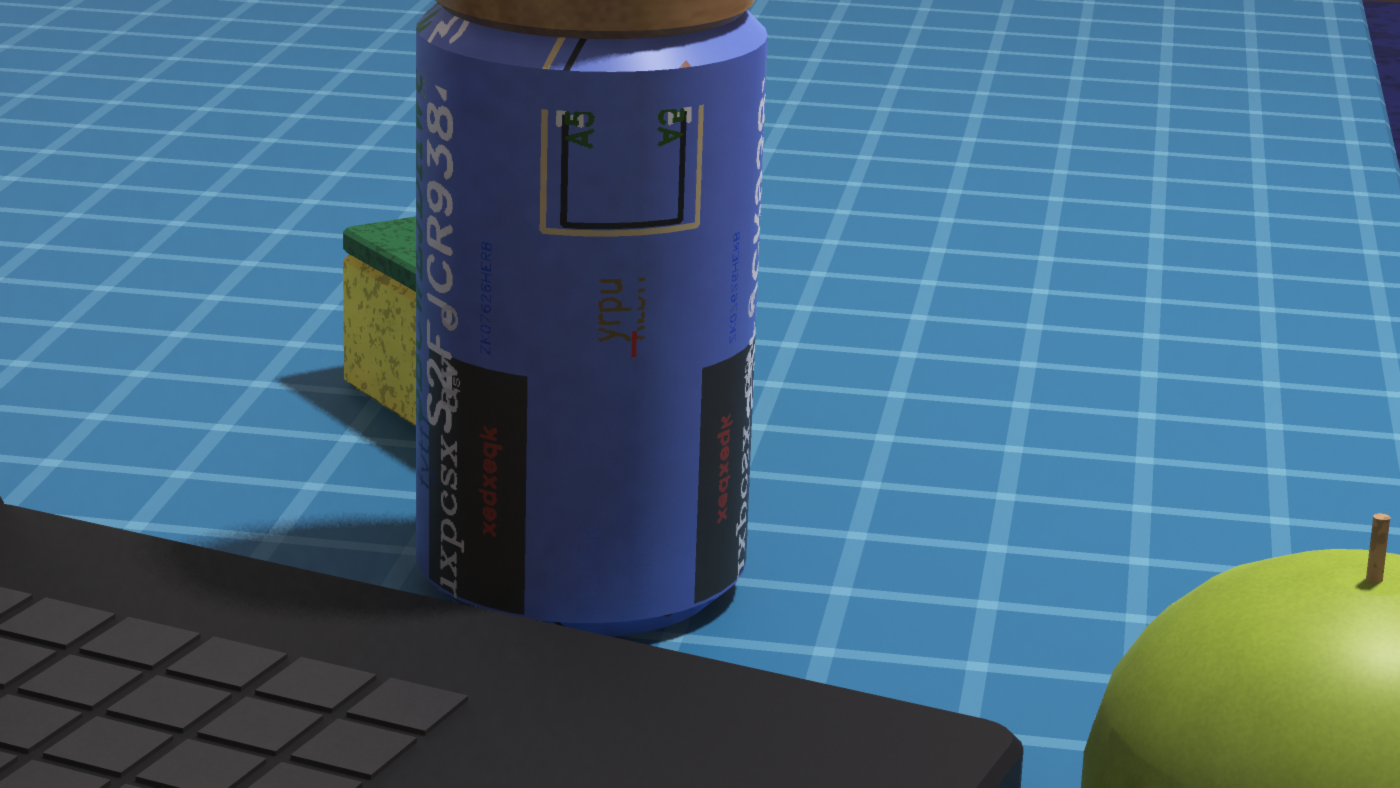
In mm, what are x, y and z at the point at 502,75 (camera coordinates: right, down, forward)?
(-37, -59, 562)

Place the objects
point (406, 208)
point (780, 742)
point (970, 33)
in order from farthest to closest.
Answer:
point (970, 33), point (406, 208), point (780, 742)

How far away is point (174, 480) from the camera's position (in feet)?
2.216

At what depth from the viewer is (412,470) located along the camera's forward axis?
686 millimetres

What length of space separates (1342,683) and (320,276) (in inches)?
17.12

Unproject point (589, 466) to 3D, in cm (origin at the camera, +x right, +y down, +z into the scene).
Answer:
(-2.1, 1.4, 58.5)

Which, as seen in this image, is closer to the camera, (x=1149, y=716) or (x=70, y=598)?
(x=1149, y=716)

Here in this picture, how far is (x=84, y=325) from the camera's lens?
2.533 ft

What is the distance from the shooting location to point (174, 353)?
0.754m

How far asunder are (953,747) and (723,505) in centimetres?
8.8

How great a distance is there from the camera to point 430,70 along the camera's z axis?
1.891ft

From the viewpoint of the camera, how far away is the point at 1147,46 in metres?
1.099

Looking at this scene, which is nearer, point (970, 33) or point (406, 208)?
point (406, 208)

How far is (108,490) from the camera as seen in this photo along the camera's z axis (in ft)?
2.194

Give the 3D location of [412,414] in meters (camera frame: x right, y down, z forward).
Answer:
(-0.067, 0.005, 0.708)

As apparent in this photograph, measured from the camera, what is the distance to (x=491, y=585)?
0.598m

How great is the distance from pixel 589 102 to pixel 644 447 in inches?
2.76

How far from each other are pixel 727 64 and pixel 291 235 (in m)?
0.305

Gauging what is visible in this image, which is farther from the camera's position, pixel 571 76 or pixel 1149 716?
pixel 571 76

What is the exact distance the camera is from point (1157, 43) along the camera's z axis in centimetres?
110.3

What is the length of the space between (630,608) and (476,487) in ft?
0.127

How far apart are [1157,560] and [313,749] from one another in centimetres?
20.9

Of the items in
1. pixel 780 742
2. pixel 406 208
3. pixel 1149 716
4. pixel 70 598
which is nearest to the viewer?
pixel 1149 716
